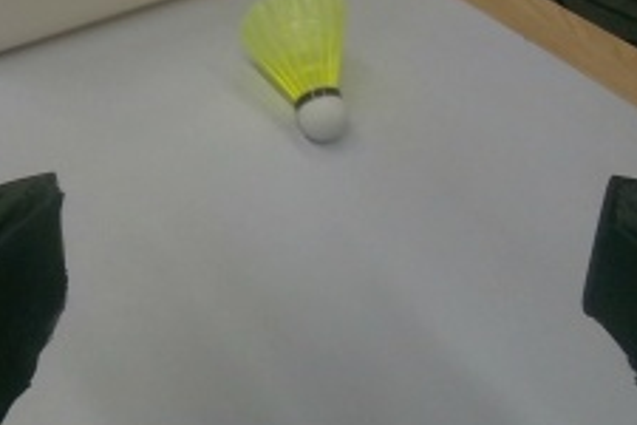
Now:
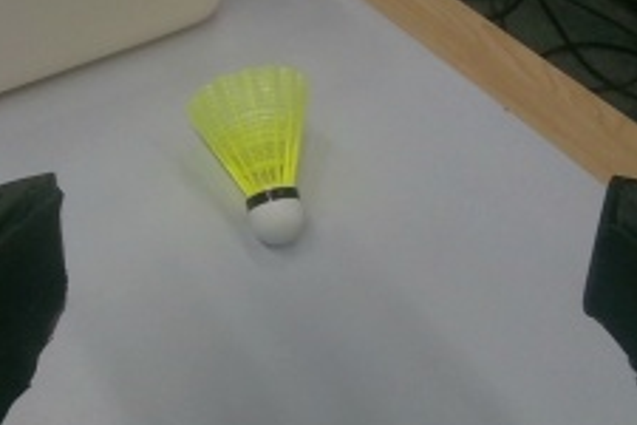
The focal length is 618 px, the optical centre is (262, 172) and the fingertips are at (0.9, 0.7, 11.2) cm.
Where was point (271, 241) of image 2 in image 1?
[317, 137]
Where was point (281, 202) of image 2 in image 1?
[325, 100]
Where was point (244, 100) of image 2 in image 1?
[291, 13]
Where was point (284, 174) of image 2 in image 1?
[328, 77]
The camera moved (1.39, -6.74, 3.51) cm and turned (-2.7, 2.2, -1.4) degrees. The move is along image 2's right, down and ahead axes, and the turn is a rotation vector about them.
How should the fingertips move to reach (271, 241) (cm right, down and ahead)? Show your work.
Same point in image 1: (317, 137)
Lens distortion: small
With the camera's turn undone = (317, 137) rotated by (2.7, -2.2, 1.4) degrees = (295, 109)
Shift in y = 109 - 241 = -132 px
Pixels from centre = 109 - 172 = -63 px
Depth = (focal length * move down - pixels from centre * move ahead) / shift = (618 * (-6.74) - (-63) * 3.51) / (-132) = (-4165.32 - (-221.13)) / (-132) = -3944.19 / (-132) = 29.9 cm
Right of the camera = (x - centre x) * depth / focal length = (271 - 262) * 29.9 / 618 = 0.4 cm
Down from the camera = (y - centre y) * depth / focal length = (241 - 172) * 29.9 / 618 = 3.3 cm
Offset = (right, down, depth) - fingertips = (0.4, 3.3, 29.9) - (0.9, 0.7, 11.2) = (-0.5, 2.6, 18.7) cm
Between the fingers? no
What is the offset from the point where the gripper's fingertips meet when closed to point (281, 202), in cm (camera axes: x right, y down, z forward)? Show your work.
Same point in image 1: (325, 100)
Lens distortion: small
With the camera's turn undone = (325, 100) rotated by (2.7, -2.2, 1.4) degrees = (304, 72)
Shift in y = 72 - 202 = -130 px
Pixels from centre = 72 - 172 = -100 px
Depth = (focal length * move down - pixels from centre * move ahead) / shift = (618 * (-6.74) - (-100) * 3.51) / (-130) = (-4165.32 - (-351)) / (-130) = -3814.32 / (-130) = 29.3 cm
Right of the camera = (x - centre x) * depth / focal length = (281 - 262) * 29.3 / 618 = 0.9 cm
Down from the camera = (y - centre y) * depth / focal length = (202 - 172) * 29.3 / 618 = 1.4 cm
Offset = (right, down, depth) - fingertips = (0.9, 1.4, 29.3) - (0.9, 0.7, 11.2) = (0.0, 0.7, 18.1) cm
Between the fingers? no
